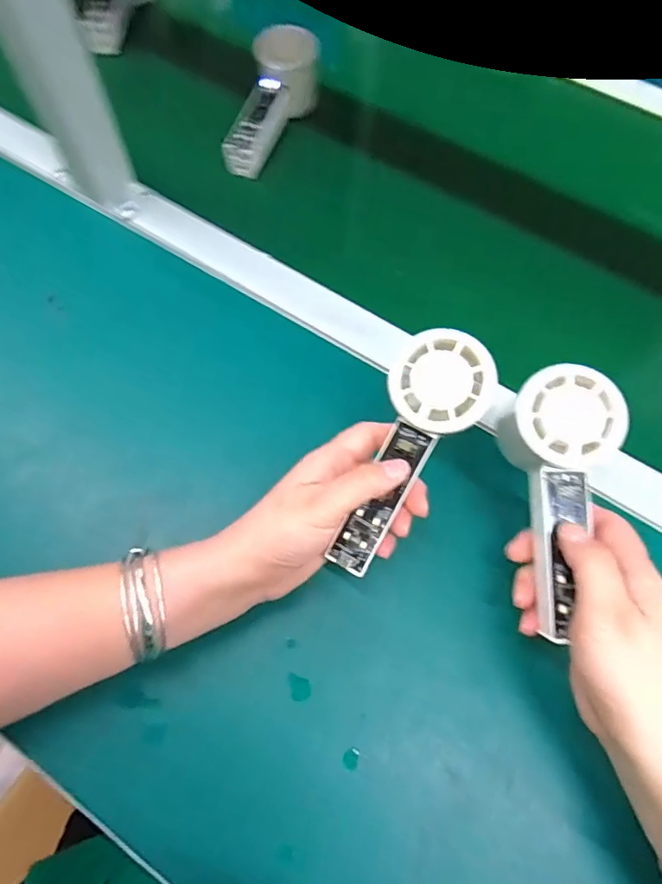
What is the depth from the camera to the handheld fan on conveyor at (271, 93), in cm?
51.7
